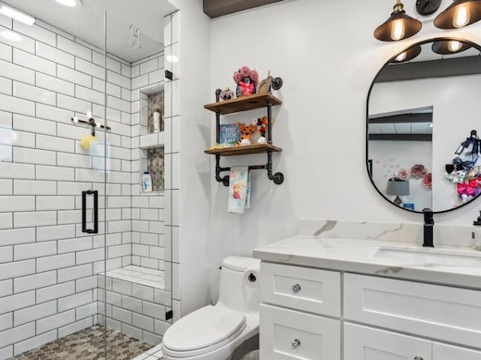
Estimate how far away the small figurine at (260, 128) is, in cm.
182.5
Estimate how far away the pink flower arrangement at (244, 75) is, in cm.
176.4
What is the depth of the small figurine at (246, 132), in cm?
184.8
